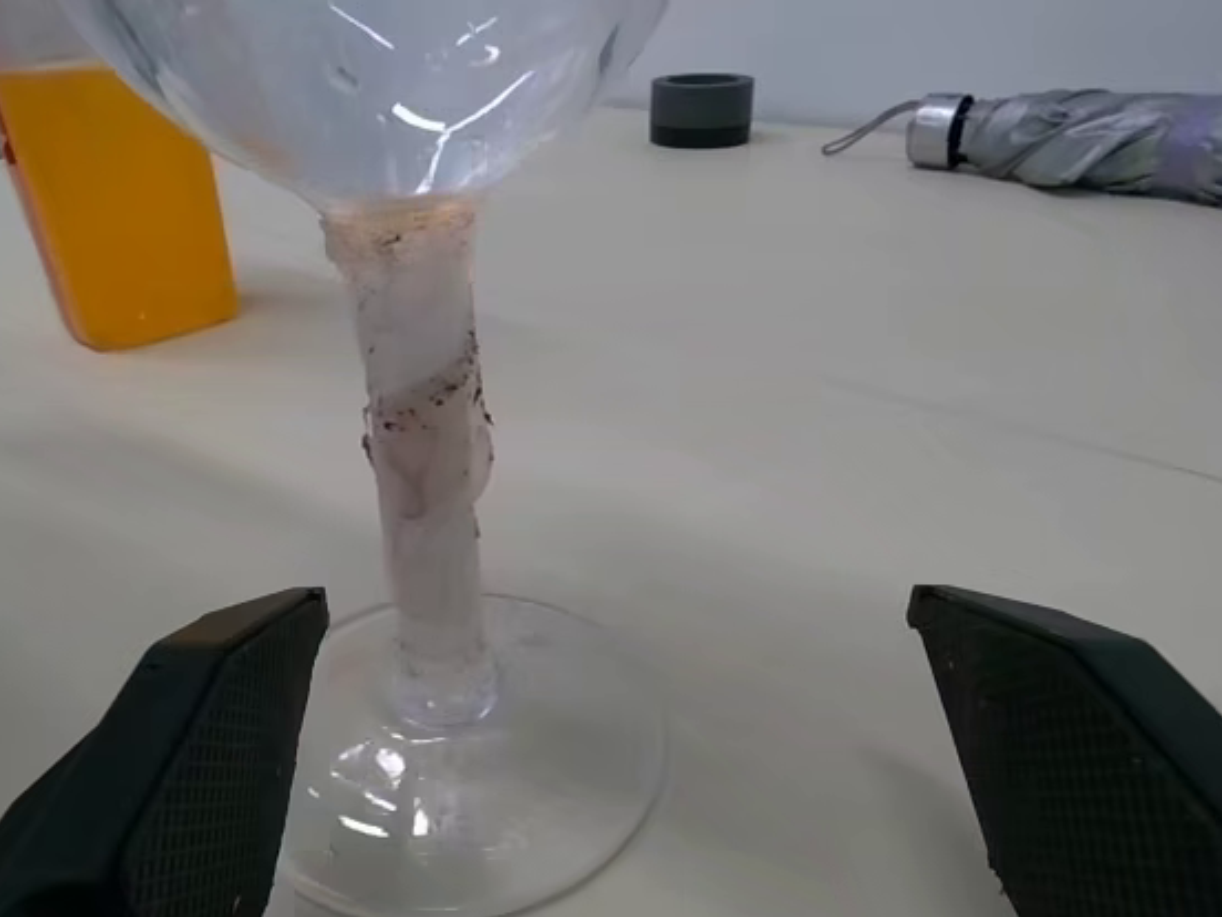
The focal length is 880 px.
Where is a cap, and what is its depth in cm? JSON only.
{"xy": [698, 109], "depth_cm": 53.5}
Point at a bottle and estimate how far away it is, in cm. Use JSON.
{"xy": [116, 187], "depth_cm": 27.6}
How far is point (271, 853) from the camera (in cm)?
8.2
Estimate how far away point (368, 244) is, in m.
0.09
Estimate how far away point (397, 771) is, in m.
0.14
